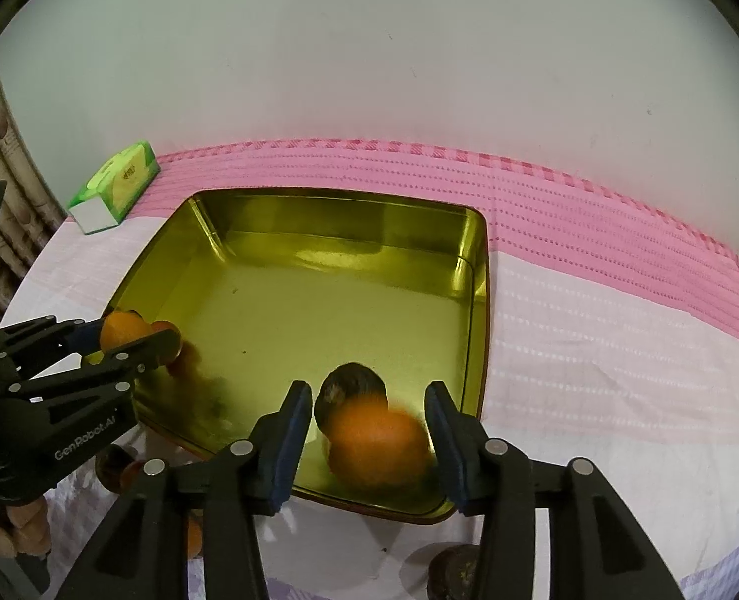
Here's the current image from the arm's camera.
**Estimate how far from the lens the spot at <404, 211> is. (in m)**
about 0.196 m

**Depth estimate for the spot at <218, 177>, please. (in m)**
about 0.321 m

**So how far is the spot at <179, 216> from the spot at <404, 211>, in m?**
about 0.181 m

